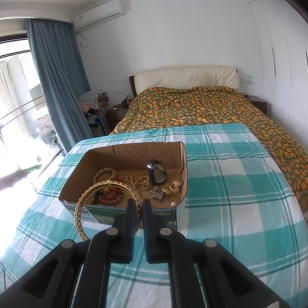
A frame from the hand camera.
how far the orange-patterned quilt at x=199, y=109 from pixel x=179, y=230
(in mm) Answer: 1584 millimeters.
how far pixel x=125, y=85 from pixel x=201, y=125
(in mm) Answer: 2038 millimeters.
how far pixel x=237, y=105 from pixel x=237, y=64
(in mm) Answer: 963 millimeters.
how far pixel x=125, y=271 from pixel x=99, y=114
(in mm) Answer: 2319 millimeters.
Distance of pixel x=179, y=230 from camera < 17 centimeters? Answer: No.
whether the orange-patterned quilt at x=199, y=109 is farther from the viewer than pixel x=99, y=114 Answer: No.
